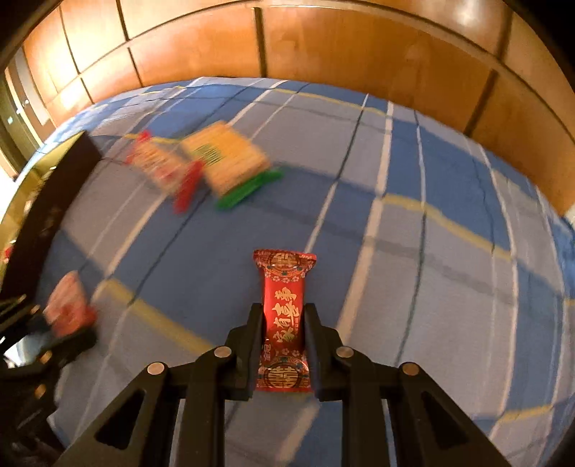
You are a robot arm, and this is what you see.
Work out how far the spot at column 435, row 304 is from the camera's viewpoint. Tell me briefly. Close to 12.3 cm.
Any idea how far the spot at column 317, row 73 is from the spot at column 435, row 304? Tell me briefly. It comes to 37.9 cm.
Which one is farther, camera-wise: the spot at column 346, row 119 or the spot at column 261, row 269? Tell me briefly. The spot at column 346, row 119 is further away.
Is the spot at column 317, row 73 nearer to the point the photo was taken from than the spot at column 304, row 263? No
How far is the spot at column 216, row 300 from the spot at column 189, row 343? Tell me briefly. 3.2 cm or so.
